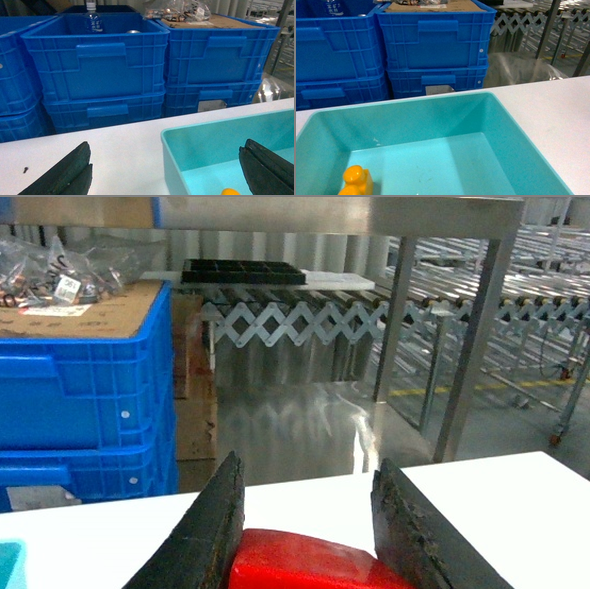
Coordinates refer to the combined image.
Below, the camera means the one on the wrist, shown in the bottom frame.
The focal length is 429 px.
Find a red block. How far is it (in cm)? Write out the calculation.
Location: (320, 586)
Edges: (230, 577), (401, 577)
Apparent size = 401 - 230 = 171 px
Physical size ≈ 3.0 cm
Depth = focal length × physical size / apparent size = 429 × 3.0 / 171 = 7.5 cm
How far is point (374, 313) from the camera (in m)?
1.510
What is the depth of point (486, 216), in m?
0.856
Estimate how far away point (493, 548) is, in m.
0.524
